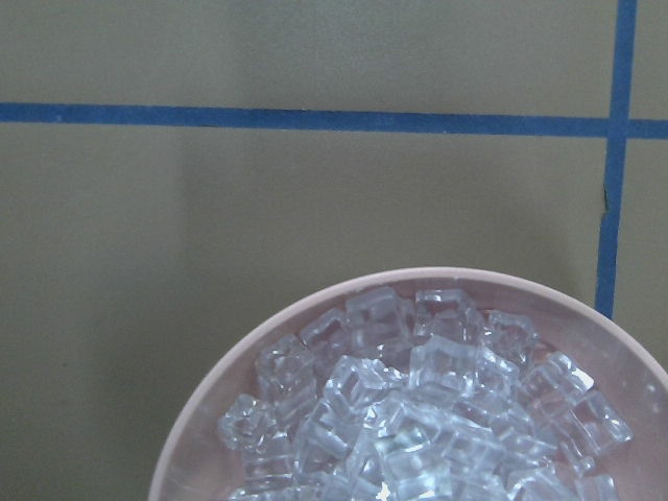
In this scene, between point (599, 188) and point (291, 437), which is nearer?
point (291, 437)

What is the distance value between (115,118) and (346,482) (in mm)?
211

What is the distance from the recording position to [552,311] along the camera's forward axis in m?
0.182

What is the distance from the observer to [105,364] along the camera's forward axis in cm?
26.3

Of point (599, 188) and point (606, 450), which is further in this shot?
point (599, 188)

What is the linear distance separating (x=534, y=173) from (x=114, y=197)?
22.2cm

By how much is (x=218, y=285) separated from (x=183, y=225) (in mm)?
37

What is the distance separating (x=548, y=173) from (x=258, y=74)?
0.160 metres

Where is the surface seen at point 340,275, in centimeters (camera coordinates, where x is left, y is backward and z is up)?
(-0.3, -25.9, -1.4)

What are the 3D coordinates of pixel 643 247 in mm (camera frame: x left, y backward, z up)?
(-165, -257, 1)

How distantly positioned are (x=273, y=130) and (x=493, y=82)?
11.6cm

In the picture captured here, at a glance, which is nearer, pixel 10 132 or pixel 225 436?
pixel 225 436

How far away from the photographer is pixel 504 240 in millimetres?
257

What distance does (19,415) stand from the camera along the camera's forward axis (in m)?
0.265

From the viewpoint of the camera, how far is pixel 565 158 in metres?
0.253

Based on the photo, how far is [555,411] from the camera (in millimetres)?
209

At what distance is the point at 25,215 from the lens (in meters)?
0.256

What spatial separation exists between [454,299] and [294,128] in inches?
4.70

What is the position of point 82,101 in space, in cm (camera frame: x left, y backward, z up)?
(13.1, -25.1, 7.7)

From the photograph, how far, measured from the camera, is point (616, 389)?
19.5cm

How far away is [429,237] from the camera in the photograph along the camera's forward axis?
0.843 ft
